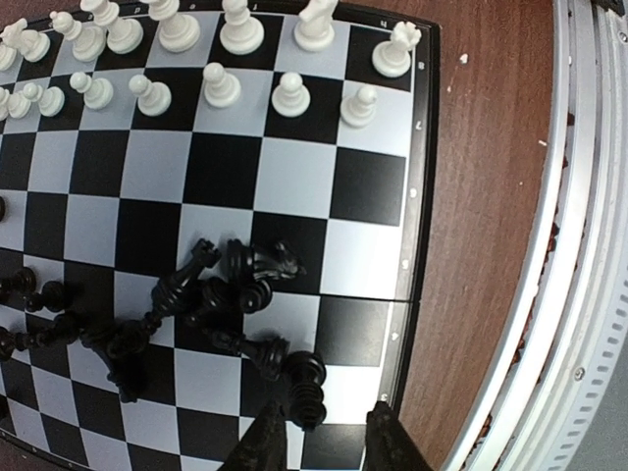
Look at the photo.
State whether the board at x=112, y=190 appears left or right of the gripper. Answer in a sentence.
The board lies to the gripper's left.
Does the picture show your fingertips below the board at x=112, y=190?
Yes.
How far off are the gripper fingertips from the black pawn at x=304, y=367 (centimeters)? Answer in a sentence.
Distance from the claw tips to the black pawn at x=304, y=367 is estimated at 3.7 cm.
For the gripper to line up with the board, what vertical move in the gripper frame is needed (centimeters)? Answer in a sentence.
According to the wrist camera, the board sits relative to the claw's center line at 5.6 cm up.
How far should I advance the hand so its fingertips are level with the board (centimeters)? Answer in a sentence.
Projected onto the approach axis, the distance from the fingertips to the board comes to 6.3 cm.
